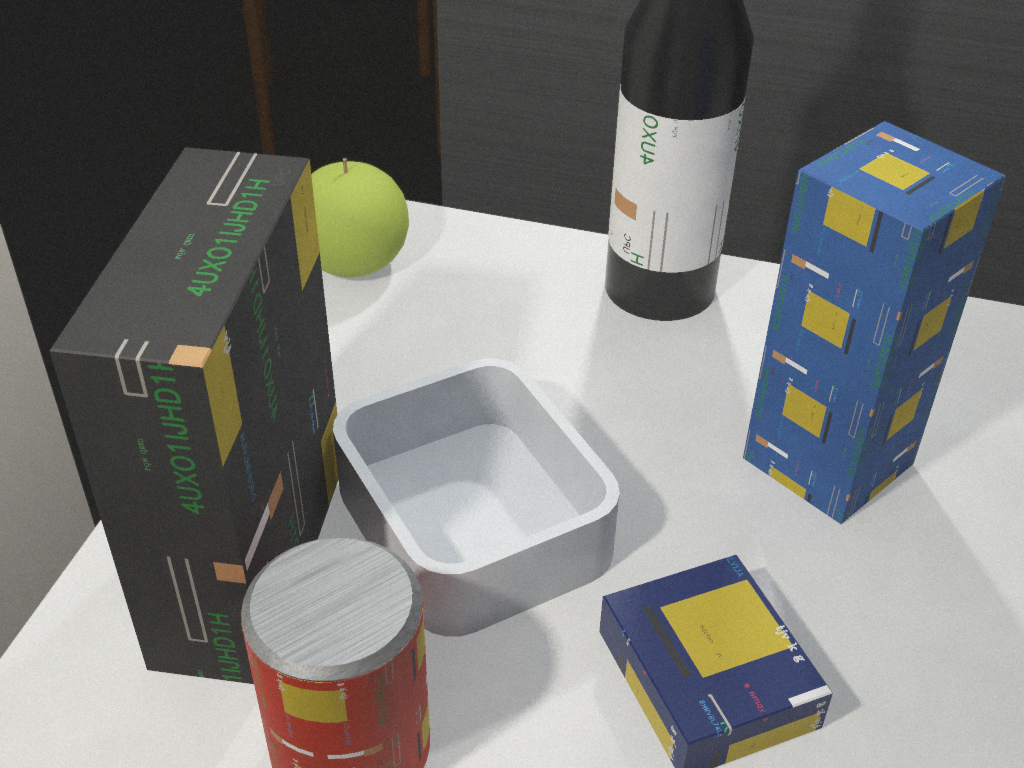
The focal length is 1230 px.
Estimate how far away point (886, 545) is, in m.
0.68
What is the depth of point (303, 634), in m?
0.49
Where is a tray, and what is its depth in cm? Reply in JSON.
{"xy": [477, 492], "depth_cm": 69.7}
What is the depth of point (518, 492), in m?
0.70
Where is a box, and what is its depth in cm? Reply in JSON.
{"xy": [866, 313], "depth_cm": 60.2}
